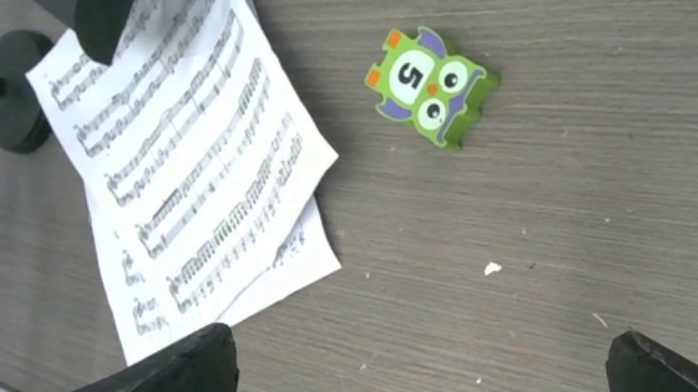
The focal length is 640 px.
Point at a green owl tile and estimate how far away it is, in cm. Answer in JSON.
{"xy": [430, 84], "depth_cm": 35.3}
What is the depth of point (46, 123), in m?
0.546
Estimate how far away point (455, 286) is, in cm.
36.4
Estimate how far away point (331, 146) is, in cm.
40.7
